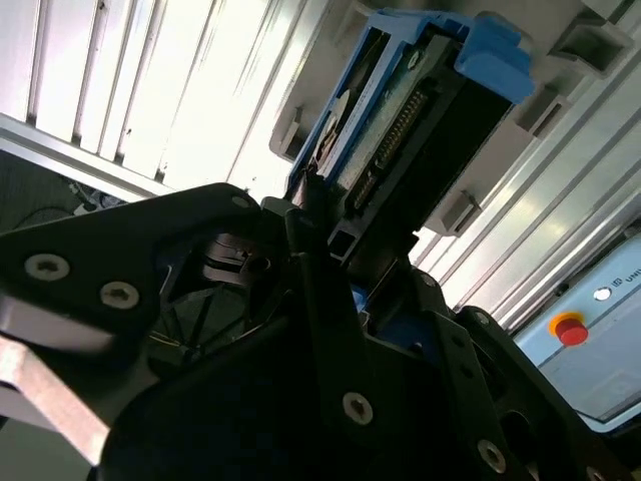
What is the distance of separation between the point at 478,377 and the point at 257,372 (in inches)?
1.90

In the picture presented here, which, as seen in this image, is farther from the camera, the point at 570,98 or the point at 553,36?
the point at 570,98

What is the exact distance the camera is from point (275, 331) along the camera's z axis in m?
0.08

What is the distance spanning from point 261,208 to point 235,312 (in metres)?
1.47

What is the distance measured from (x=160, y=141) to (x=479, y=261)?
35.0cm

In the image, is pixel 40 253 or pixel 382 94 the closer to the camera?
pixel 40 253

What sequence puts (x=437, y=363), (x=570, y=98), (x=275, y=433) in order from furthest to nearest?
1. (x=570, y=98)
2. (x=437, y=363)
3. (x=275, y=433)

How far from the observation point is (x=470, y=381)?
0.273 feet

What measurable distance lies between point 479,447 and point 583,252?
0.44 m

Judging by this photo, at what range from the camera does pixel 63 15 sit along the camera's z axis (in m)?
0.32

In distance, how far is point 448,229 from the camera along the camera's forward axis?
382 millimetres

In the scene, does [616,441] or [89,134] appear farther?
[616,441]

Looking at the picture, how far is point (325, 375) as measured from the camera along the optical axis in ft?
0.22

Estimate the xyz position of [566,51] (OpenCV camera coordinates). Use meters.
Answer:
(0.192, -0.145, 0.304)

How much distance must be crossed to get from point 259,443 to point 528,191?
0.40 m

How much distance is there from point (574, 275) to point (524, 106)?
0.21 metres

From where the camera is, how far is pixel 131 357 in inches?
2.61

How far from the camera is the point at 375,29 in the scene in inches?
7.16

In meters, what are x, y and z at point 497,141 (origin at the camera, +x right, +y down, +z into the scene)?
(0.161, -0.087, 0.355)

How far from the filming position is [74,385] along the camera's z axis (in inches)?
2.39

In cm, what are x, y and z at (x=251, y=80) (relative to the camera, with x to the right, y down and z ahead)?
(-5.7, -13.5, 33.9)

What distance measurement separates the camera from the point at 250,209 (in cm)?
10.7

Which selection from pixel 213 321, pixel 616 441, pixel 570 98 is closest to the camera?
pixel 570 98
